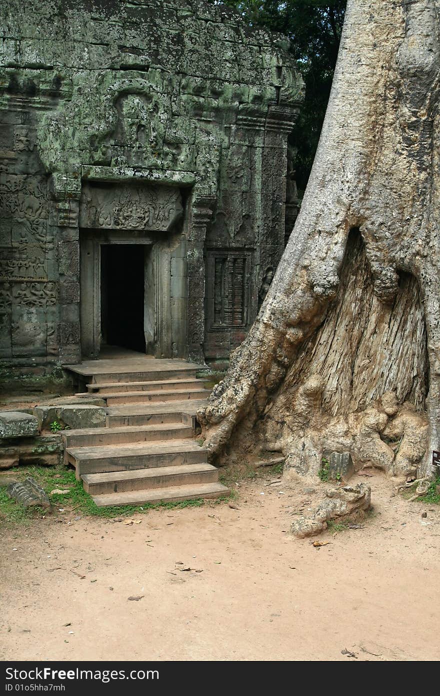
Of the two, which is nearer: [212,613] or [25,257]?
[212,613]

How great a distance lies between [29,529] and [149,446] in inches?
68.4

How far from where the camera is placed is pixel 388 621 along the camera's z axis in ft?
14.4

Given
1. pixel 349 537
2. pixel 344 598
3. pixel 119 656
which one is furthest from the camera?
pixel 349 537

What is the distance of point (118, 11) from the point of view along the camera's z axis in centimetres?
900

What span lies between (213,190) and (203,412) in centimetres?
338

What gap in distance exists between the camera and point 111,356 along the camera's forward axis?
10.1m

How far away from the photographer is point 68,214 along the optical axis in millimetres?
8844

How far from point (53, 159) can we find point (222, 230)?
2.47m

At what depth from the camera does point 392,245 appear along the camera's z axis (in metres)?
6.88

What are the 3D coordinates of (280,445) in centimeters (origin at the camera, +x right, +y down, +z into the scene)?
(62, 101, 748)

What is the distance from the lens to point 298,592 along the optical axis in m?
4.79

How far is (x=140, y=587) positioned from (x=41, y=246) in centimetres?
528

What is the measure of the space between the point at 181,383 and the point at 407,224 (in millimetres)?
3356

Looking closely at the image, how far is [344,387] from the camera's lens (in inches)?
289

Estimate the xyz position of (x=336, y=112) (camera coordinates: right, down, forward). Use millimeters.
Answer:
(1144, -2305, 7082)

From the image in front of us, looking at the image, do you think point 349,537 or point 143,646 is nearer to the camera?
point 143,646

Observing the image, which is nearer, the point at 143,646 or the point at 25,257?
the point at 143,646

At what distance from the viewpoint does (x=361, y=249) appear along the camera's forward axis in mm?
7184

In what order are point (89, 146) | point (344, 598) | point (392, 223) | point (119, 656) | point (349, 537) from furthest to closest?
point (89, 146) > point (392, 223) > point (349, 537) > point (344, 598) > point (119, 656)

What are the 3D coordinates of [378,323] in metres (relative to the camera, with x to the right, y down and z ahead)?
(1.59, -0.24, 7.24)

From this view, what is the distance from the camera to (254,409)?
7.52 m

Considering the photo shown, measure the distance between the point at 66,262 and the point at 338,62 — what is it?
393cm
